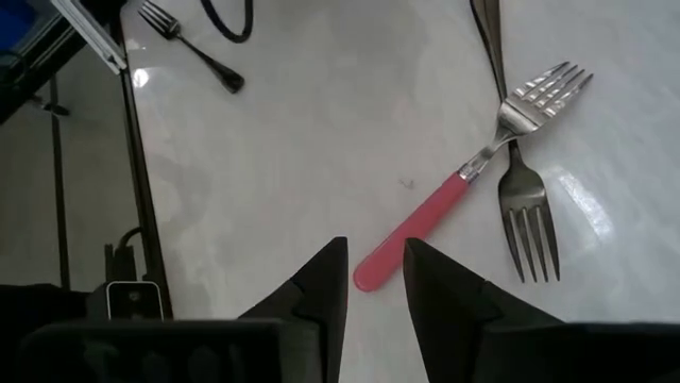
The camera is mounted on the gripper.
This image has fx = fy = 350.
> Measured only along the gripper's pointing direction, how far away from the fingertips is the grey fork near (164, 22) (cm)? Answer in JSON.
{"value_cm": 35.7}
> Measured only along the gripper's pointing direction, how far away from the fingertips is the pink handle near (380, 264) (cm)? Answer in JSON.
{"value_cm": 10.2}
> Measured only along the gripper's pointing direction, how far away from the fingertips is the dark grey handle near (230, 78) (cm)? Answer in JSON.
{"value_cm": 25.9}
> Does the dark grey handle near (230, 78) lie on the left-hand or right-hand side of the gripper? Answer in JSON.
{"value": "left"}
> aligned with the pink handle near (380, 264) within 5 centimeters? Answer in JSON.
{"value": false}
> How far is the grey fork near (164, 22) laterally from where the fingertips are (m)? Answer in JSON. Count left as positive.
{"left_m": 0.227}
